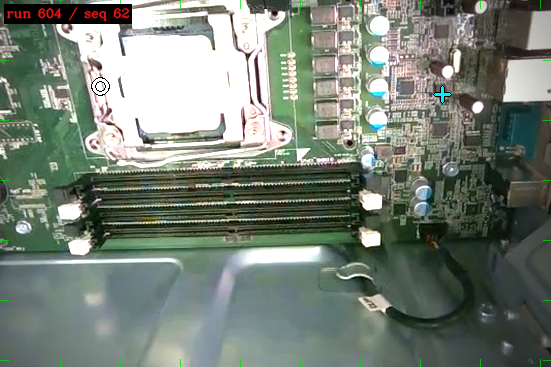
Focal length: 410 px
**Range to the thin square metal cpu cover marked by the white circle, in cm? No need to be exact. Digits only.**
19

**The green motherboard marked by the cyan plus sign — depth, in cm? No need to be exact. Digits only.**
19

